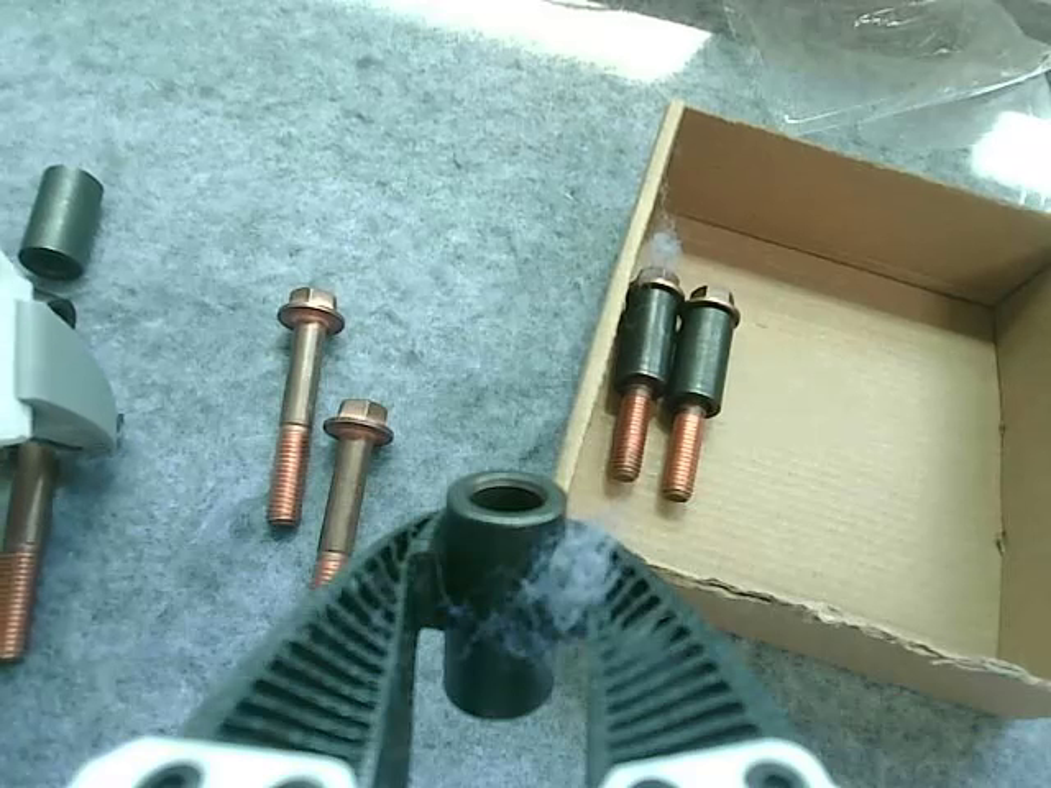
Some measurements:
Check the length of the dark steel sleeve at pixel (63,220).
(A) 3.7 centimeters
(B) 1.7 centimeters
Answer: (A) 3.7 centimeters
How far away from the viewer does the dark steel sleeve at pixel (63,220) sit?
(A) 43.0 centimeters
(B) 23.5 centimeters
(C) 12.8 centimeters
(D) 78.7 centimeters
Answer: (B) 23.5 centimeters
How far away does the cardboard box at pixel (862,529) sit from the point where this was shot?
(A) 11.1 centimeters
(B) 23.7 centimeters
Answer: (B) 23.7 centimeters
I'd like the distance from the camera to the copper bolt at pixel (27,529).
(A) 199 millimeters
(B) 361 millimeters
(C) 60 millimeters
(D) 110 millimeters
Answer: (A) 199 millimeters
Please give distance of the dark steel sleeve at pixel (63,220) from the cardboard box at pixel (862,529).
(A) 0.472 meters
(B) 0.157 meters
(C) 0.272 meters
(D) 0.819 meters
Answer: (C) 0.272 meters
